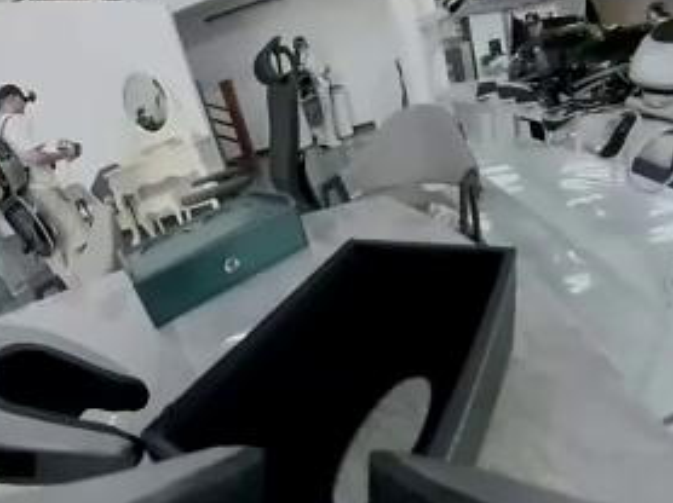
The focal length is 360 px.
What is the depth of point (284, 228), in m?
0.509
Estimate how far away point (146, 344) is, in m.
0.419
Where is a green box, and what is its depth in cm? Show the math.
Position in the image: (187, 267)
Opposite edges: (139, 292), (295, 208)
Apparent size = √((295 - 139)² + (292 - 208)²) = 177 px
Actual size ≈ 23.5 cm
Distance from the camera = focal length × actual size / apparent size = 360 × 23.5 / 177 = 47.8 cm
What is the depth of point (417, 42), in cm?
203.0
